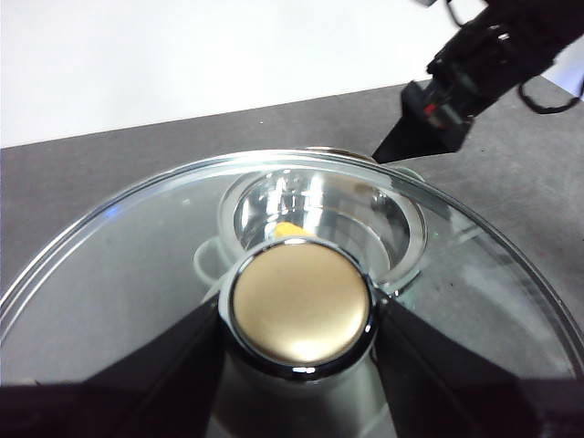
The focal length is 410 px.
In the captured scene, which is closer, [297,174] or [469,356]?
[469,356]

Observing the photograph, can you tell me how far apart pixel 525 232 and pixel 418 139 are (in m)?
0.373

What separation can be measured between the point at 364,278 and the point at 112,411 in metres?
0.070

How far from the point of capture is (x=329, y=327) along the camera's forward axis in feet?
0.336

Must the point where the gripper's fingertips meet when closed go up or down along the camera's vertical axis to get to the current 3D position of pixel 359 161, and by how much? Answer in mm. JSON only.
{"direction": "up", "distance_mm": 59}

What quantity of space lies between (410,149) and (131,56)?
540 millimetres

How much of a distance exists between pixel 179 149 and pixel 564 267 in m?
0.658

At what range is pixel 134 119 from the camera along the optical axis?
796 millimetres

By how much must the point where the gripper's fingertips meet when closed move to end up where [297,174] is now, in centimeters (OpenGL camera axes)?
(-0.1, 5.1, -9.3)

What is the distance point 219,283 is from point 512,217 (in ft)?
2.122

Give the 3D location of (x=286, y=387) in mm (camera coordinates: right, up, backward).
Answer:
(-3, -41, -101)

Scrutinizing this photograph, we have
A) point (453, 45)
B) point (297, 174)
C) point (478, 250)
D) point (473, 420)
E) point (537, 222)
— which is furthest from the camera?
point (537, 222)

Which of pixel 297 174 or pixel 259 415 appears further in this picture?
pixel 297 174

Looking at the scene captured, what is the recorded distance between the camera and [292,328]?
10.2 centimetres

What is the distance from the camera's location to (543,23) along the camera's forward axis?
1.010 ft

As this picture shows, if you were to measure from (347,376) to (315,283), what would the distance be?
26mm

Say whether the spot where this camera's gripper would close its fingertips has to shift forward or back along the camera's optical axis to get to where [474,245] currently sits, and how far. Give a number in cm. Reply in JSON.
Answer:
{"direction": "forward", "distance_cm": 7.2}

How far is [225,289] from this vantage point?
0.111m

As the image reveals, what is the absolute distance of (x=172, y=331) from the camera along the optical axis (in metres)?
0.101

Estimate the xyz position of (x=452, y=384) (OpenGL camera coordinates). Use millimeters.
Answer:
(28, -31, -77)

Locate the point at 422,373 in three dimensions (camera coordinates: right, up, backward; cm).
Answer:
(2.6, -3.2, -8.7)

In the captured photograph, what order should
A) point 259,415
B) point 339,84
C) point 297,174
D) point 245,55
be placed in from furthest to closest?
point 339,84 → point 245,55 → point 297,174 → point 259,415

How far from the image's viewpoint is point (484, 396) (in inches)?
2.55

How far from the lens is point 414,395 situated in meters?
0.091

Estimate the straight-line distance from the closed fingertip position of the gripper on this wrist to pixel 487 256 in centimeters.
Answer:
11.5

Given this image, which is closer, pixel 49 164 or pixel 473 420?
pixel 473 420

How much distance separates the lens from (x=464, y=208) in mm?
209
